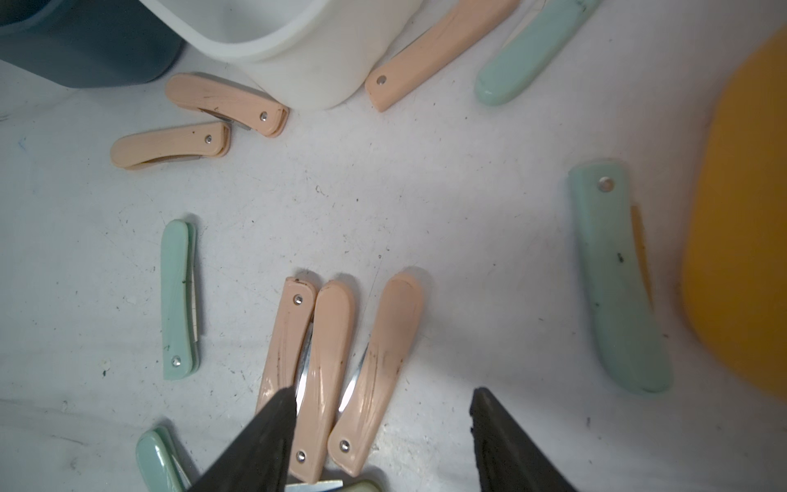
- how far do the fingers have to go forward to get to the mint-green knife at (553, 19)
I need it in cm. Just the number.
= 11.2
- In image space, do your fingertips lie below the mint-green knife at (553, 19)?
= yes
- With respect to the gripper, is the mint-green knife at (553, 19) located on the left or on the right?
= right
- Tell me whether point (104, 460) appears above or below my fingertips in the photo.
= below
